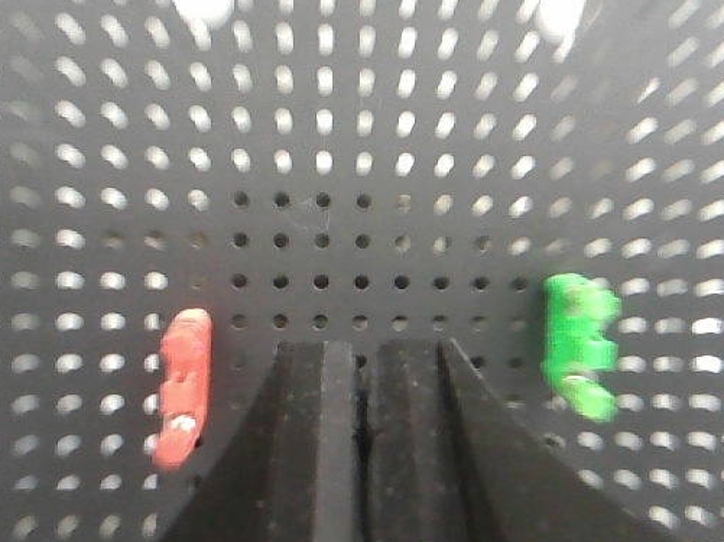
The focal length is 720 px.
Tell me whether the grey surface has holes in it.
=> Yes, the grey surface is covered in rows of small holes.
So how long's the object at 185,388? (Unit: centimetres) Answer in JSON.
=> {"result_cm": 5.7}
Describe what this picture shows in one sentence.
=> A dark gripper reaches in from the bottom of the view in front of a grey panel full of small round holes, with a bumpy red object on the left and a bumpy green object on the right.
